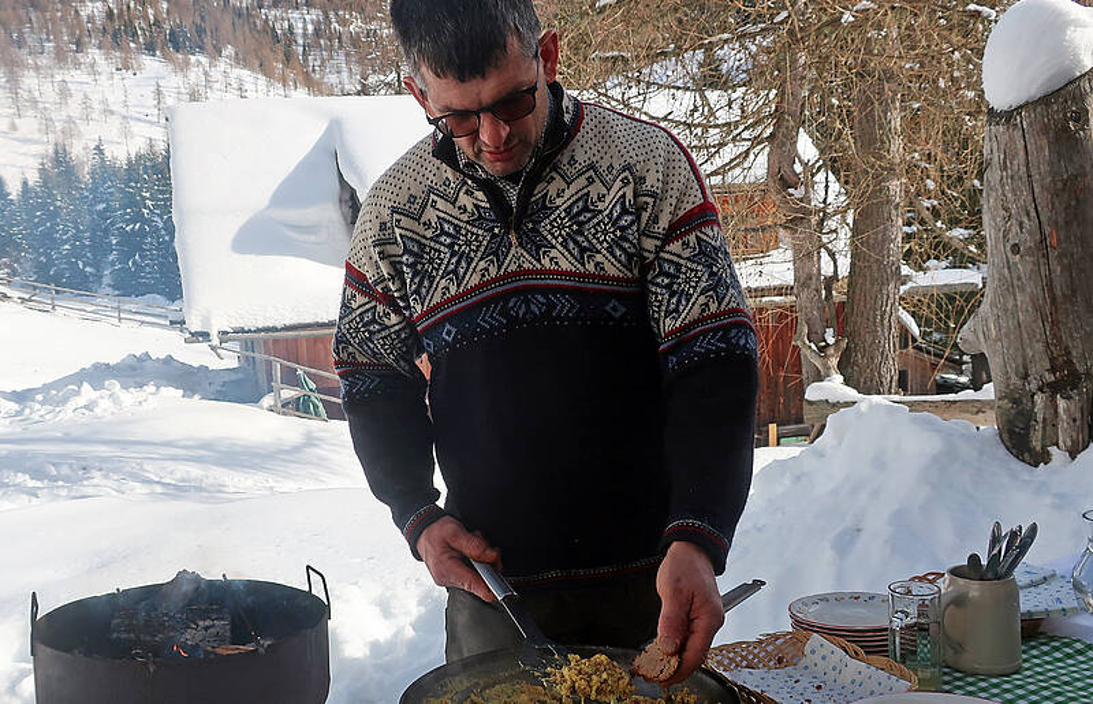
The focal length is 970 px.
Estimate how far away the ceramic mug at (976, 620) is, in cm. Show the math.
Endpoints: (964, 565), (964, 673)
Physical size: about 14.4 cm
Size in the image = 673 - 565 = 108 px
Depth = focal length * physical size / size in the image = 970 * 14.4 / 108 = 129.3 cm
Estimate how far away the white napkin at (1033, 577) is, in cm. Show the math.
Endpoints: (1016, 581), (1055, 571)
Physical size: about 6.7 cm
Size in the image = sqrt((1055 - 1016)^2 + (581 - 571)^2) = 40 px
Depth = focal length * physical size / size in the image = 970 * 6.7 / 40 = 162.5 cm
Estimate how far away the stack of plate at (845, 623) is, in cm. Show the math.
Endpoints: (790, 624), (889, 624)
Physical size: about 14.8 cm
Size in the image = 889 - 790 = 99 px
Depth = focal length * physical size / size in the image = 970 * 14.8 / 99 = 145.0 cm
